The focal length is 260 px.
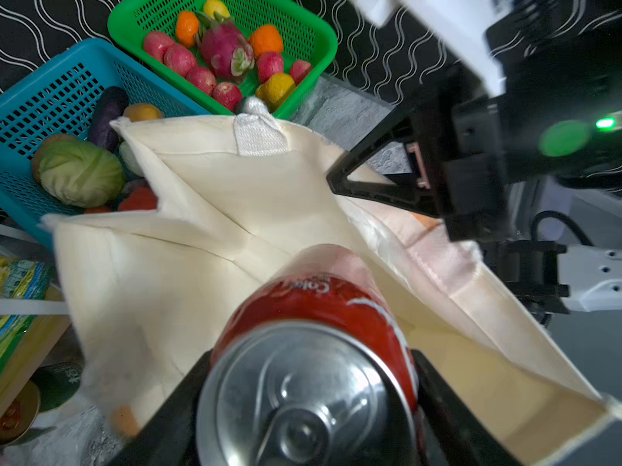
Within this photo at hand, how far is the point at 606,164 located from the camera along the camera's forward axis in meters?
0.11

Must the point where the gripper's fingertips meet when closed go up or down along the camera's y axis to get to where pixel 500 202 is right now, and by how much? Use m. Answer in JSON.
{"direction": "up", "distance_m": 0.058}

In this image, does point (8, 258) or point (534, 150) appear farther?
point (8, 258)

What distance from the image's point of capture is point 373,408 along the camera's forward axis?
0.204 feet

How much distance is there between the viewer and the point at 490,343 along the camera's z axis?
167mm

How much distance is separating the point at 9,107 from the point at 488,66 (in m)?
0.61

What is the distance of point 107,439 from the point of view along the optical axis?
36.9cm

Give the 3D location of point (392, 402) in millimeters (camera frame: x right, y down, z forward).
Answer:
(19, 36, 62)

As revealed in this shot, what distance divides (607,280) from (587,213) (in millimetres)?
337

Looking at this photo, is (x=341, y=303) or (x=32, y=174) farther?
(x=32, y=174)

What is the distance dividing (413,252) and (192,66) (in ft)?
1.72

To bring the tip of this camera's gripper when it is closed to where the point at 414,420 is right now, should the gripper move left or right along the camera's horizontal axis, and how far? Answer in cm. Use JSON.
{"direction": "right", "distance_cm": 2.3}

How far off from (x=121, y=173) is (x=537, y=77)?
0.50m

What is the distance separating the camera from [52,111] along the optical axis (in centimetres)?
43.4

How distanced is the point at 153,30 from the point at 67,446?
0.66 meters

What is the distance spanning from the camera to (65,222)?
152 millimetres

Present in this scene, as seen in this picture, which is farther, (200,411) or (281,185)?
(281,185)

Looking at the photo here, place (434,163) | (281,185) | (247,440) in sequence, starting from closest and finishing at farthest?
(247,440), (434,163), (281,185)

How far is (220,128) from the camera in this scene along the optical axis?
18.4cm

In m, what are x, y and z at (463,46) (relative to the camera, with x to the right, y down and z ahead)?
(0.065, -0.075, 0.106)

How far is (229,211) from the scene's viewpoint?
0.849 ft

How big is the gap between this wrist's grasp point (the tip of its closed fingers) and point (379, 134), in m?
0.12

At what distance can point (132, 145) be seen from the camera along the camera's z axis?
0.585ft

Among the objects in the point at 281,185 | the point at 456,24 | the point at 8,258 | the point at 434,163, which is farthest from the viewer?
the point at 8,258

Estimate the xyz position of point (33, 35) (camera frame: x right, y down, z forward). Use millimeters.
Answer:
(-422, -280, 387)

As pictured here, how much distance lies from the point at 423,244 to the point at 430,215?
2.9cm

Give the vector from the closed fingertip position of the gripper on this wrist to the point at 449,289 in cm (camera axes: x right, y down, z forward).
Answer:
(9.0, -1.1, 7.5)
